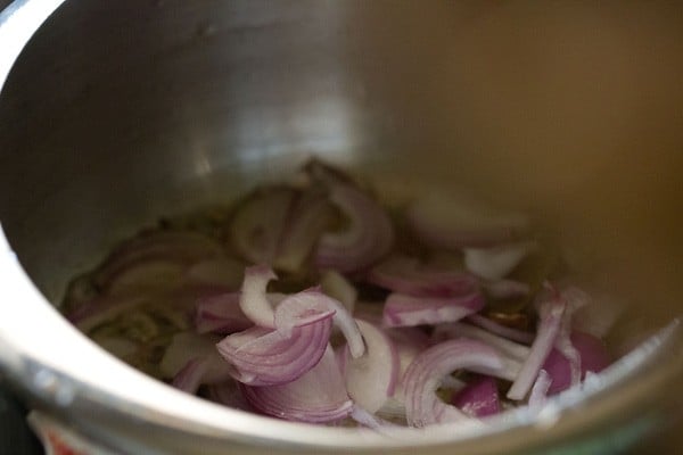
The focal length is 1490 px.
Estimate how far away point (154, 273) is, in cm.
49.0
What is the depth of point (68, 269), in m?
0.484
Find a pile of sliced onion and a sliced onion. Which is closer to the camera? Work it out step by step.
Pile of sliced onion: at (332, 312), depth ≈ 43.9 cm
Sliced onion: at (462, 222), depth ≈ 51.0 cm
Comparison: 43.9 < 51.0
Closer: pile of sliced onion
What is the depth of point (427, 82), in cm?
51.4
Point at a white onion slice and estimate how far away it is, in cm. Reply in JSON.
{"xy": [276, 353], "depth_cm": 43.4}
